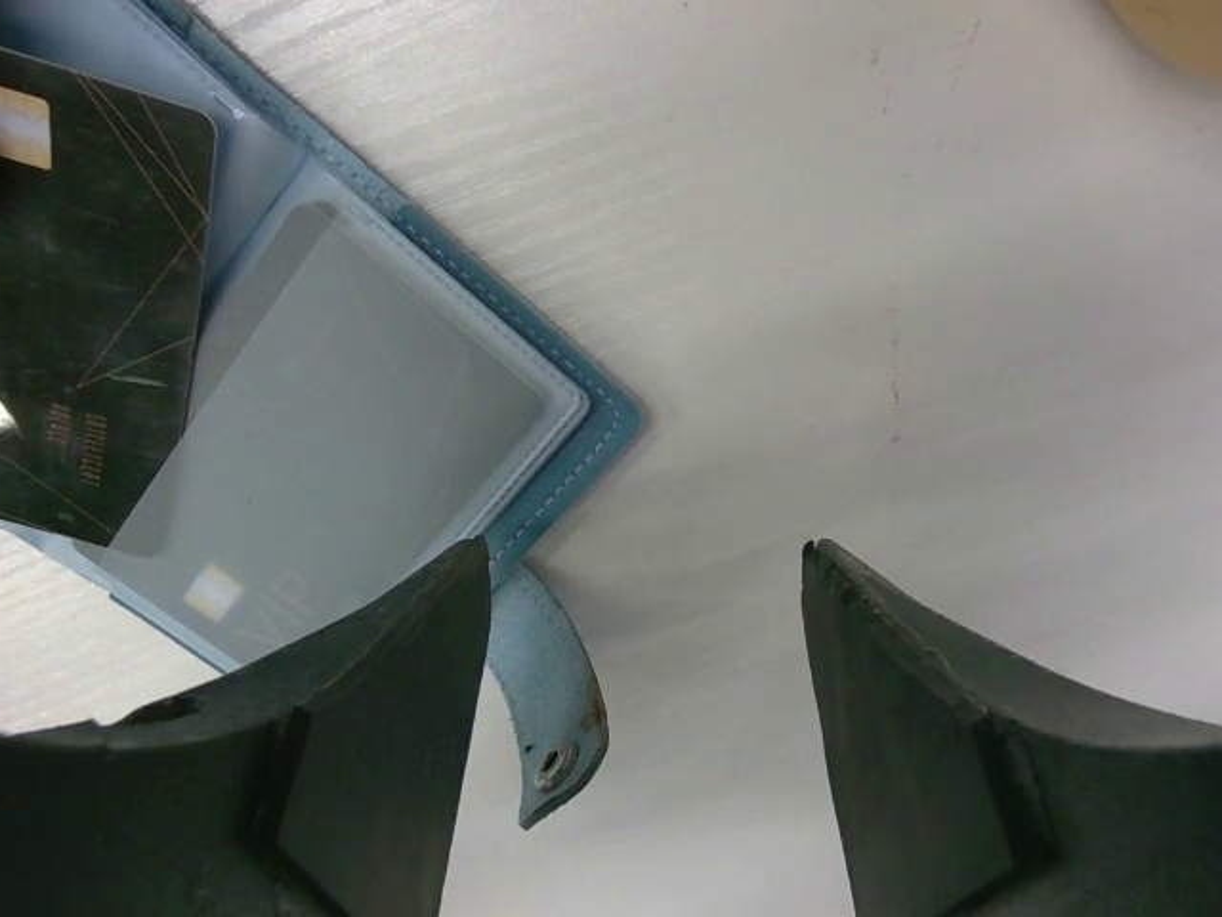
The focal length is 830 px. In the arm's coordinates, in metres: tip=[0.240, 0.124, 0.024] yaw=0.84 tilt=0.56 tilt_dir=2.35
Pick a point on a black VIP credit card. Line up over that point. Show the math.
Black VIP credit card: pixel (23, 316)
Spot straight below the gripper: (640, 512)
Error right in the picture ≈ -0.105 m
Error up in the picture ≈ 0.043 m
Picture right, in the arm's axes = (cos(yaw), sin(yaw)) = (cos(0.84), sin(0.84)) = (0.667, 0.745)
Picture up, in the arm's axes = (-sin(yaw), cos(yaw)) = (-0.745, 0.667)
Move = error right * picture right + error up * picture up = -0.105 * (0.667, 0.745) + 0.043 * (-0.745, 0.667) = (-0.102, -0.050) m
New position = tip + move = (0.240, 0.124) + (-0.102, -0.050) = (0.138, 0.074) m
Distance to move = sqrt((-0.102)^2 + (-0.050)^2) = 0.114 m
Lined up already (within 0.02 m)? 0.114 >= 0.02, so no
